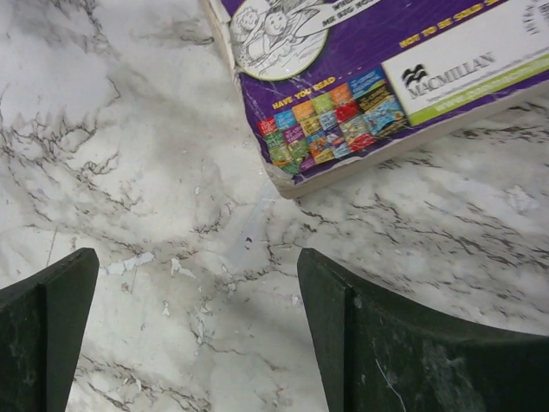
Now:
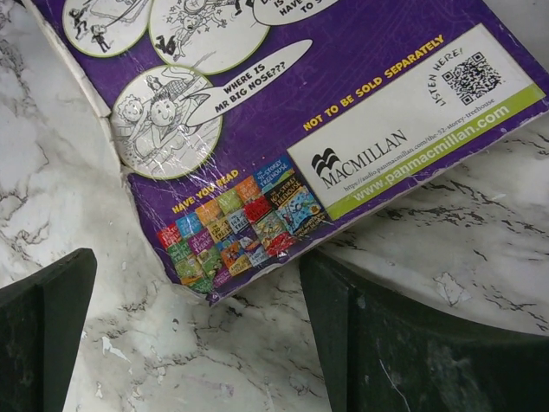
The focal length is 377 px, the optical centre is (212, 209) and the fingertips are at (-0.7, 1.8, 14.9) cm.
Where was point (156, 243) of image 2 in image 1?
[256, 130]
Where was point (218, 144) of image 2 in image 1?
[321, 54]
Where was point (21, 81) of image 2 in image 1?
[92, 19]
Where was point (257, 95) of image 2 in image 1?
[362, 13]
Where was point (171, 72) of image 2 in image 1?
out of view
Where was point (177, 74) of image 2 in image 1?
out of view
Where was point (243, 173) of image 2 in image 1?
[339, 80]
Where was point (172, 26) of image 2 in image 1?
out of view
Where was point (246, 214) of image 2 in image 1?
[336, 115]
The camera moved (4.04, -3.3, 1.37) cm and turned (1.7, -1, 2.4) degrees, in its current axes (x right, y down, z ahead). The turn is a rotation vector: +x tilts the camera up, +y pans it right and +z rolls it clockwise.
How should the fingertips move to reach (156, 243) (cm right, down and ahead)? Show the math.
Same point in image 1: (256, 130)
Lens distortion: small
Without the rotation = (256, 130) rotated by (-1.7, 1, -2.4) degrees = (259, 140)
Parallax in x = 259 - 156 = 103 px
Pixels from centre = 259 - 212 = 47 px
Depth = (focal length · move right - pixels from centre · move ahead) / parallax = (377 · 4.04 - 47 · 1.37) / 103 = (1523.08 - 64.39) / 103 = 1458.69 / 103 = 14.2 cm
Right of the camera = (x - centre x) · depth / focal length = (156 - 212) · 14.2 / 377 = -2.1 cm
Down from the camera = (y - centre y) · depth / focal length = (243 - 209) · 14.2 / 377 = 1.3 cm
From the fingertips = (right, down, depth) - fingertips = (-2.1, 1.3, 14.2) - (-0.7, 1.8, 14.9) = (-1.4, -0.5, -0.7) cm
Between the fingers? yes
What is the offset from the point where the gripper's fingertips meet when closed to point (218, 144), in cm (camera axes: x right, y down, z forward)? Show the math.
Same point in image 1: (321, 54)
Lens distortion: small
Without the rotation = (321, 54) rotated by (-1.7, 1, -2.4) degrees = (321, 62)
Parallax in x = 321 - 218 = 103 px
Pixels from centre = 321 - 212 = 109 px
Depth = (focal length · move right - pixels from centre · move ahead) / parallax = (377 · 4.04 - 109 · 1.37) / 103 = (1523.08 - 149.33) / 103 = 1373.75 / 103 = 13.3 cm
Right of the camera = (x - centre x) · depth / focal length = (218 - 212) · 13.3 / 377 = 0.2 cm
Down from the camera = (y - centre y) · depth / focal length = (144 - 209) · 13.3 / 377 = -2.3 cm
From the fingertips = (right, down, depth) - fingertips = (0.2, -2.3, 13.3) - (-0.7, 1.8, 14.9) = (0.9, -4.1, -1.6) cm
Between the fingers? no
